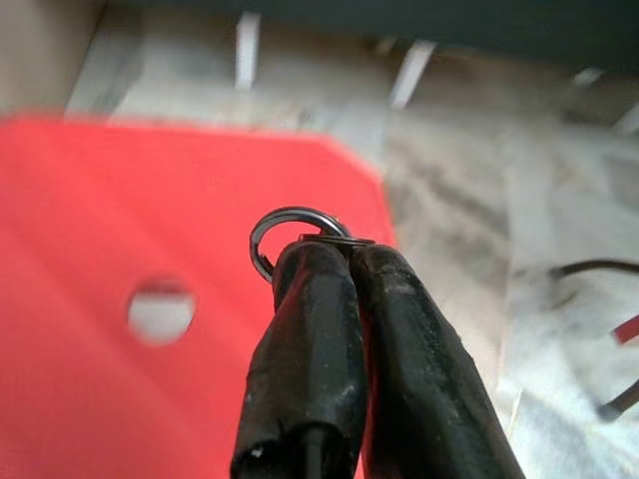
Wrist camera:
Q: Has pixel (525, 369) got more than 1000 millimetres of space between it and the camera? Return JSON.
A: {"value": false}
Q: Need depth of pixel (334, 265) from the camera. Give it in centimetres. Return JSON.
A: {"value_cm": 7.1}
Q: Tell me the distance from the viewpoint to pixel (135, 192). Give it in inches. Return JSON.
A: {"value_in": 8.9}
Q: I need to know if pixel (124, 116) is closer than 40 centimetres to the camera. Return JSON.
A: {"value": false}
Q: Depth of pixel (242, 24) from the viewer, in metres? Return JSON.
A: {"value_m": 0.815}
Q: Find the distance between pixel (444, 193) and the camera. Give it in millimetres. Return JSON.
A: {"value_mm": 898}
